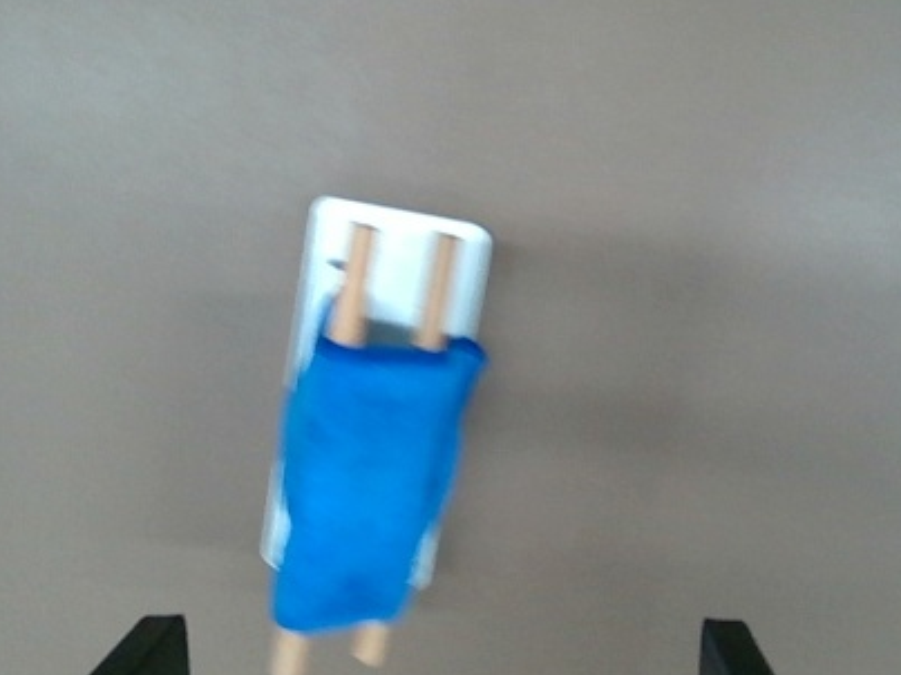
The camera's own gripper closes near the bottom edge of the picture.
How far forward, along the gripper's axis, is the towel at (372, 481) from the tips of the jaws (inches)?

around 10.8 in

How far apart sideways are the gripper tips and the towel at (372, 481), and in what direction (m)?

left by 0.054 m

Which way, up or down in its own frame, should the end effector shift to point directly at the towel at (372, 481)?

down

